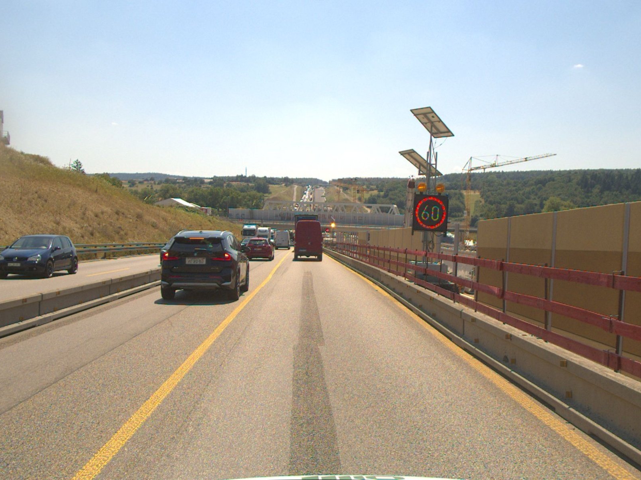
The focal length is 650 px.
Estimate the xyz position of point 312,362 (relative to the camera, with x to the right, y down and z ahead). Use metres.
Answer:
(-0.10, 1.43, 7.94)

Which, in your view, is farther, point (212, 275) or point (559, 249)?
point (559, 249)

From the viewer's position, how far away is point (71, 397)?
608cm

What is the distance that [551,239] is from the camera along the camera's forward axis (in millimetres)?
22486

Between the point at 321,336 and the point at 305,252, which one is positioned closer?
the point at 321,336

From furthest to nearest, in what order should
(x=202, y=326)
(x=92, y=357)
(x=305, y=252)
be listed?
(x=305, y=252) → (x=202, y=326) → (x=92, y=357)

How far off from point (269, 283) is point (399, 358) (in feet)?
42.4

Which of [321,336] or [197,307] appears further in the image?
[197,307]

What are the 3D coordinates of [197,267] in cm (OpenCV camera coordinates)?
(-273, 59, 1438)

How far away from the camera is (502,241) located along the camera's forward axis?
28.1 m

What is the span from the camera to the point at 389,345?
30.4ft

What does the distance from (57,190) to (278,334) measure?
188 feet

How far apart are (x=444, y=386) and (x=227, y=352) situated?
9.69ft

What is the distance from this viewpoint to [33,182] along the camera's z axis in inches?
2274

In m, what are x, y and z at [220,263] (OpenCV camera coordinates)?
(-2.24, 0.50, 14.50)

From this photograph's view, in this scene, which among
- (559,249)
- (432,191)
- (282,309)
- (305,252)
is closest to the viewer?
(282,309)

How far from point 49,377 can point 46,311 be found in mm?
4871

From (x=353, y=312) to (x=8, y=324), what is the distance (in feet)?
21.2

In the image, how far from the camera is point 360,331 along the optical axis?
34.8 ft

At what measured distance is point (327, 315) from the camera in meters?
12.7

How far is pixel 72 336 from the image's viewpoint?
9.65 meters

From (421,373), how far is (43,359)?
4525mm

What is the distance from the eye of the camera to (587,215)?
19731mm
